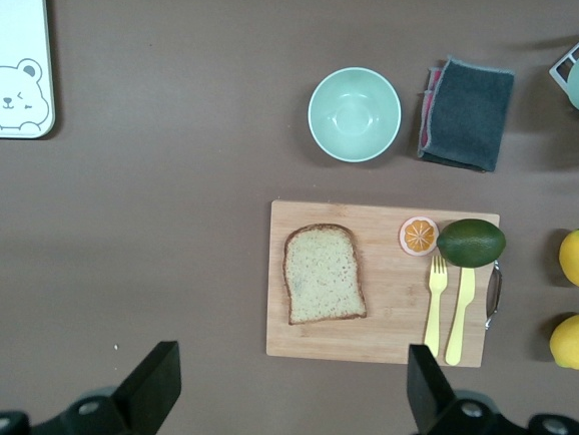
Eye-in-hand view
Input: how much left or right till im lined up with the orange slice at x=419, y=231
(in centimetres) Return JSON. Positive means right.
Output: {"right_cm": 15.3}
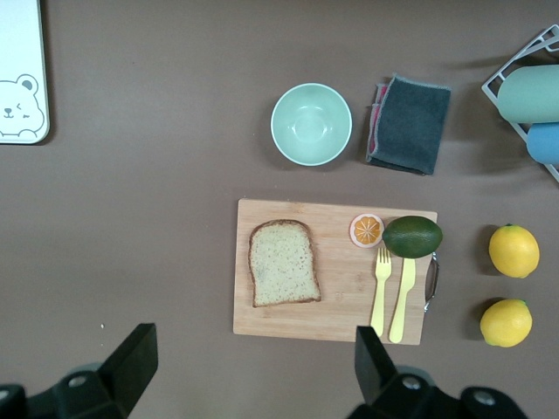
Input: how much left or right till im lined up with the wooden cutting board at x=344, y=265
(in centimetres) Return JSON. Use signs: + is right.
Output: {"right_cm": 12.1}
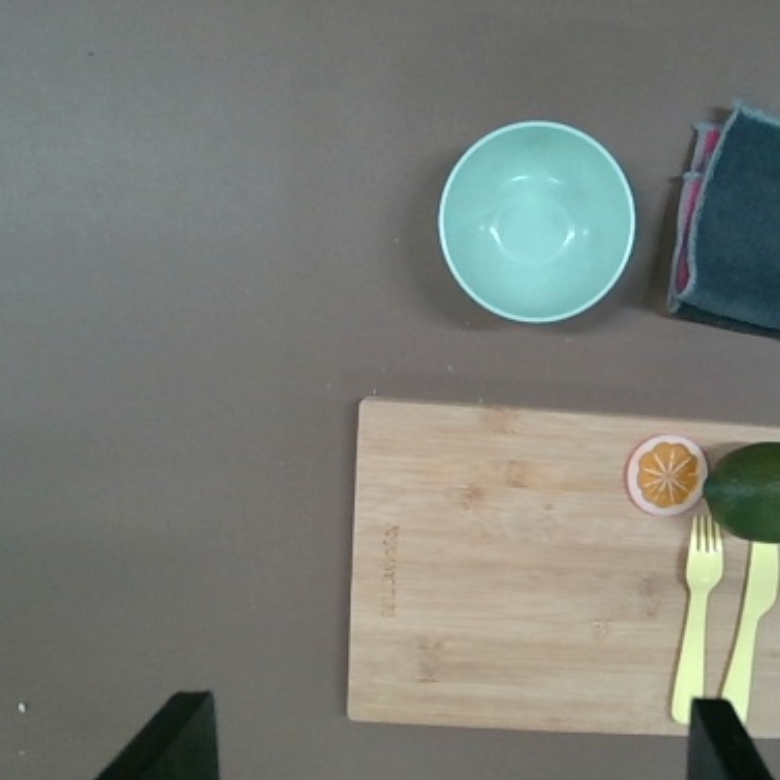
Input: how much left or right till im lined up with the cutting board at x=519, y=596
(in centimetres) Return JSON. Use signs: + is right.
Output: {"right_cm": 1.9}
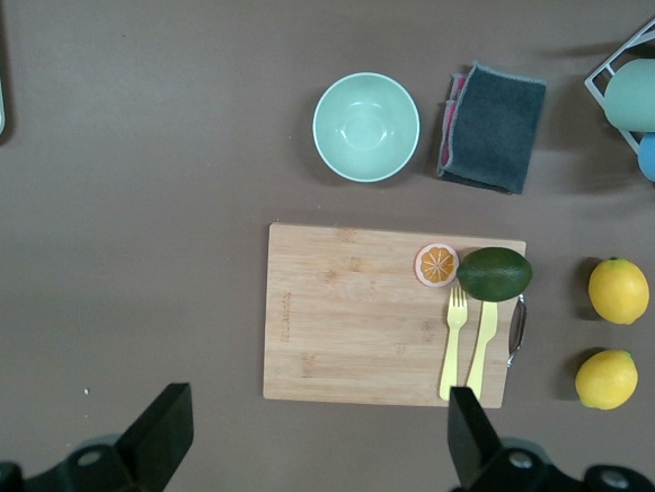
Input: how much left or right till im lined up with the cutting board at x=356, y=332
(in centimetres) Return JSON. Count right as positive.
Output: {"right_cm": 1.9}
